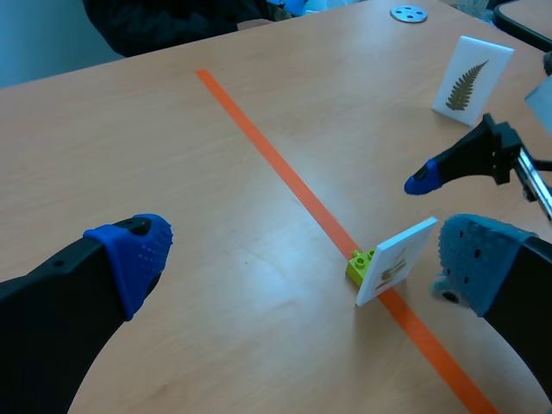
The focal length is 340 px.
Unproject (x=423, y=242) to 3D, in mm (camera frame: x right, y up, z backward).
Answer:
(123, -25, -289)

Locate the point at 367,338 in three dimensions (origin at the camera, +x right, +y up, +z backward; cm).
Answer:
(7.8, -11.0, -29.8)

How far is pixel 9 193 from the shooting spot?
386mm

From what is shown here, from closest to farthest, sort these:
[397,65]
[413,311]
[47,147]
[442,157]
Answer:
[442,157] < [413,311] < [47,147] < [397,65]

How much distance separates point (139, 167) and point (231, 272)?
0.19 meters

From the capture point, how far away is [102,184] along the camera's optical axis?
15.60 inches

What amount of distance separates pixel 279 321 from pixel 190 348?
0.08 metres

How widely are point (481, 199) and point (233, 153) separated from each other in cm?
30.5

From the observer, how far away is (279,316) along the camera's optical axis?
0.31m

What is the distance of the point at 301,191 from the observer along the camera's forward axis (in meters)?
0.40

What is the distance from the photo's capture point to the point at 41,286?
2.65 inches

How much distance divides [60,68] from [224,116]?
0.74 meters

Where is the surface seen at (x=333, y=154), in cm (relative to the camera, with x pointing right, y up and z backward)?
(6.9, 7.5, -43.3)

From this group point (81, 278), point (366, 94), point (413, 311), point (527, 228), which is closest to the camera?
point (81, 278)

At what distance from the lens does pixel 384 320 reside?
0.31m

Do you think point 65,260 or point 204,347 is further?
point 204,347

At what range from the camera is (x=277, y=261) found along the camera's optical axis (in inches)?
13.45

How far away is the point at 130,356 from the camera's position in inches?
11.24

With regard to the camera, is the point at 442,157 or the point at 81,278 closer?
the point at 81,278

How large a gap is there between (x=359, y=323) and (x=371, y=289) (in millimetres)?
34

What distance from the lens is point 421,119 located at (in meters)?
0.48

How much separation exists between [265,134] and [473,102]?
0.29m
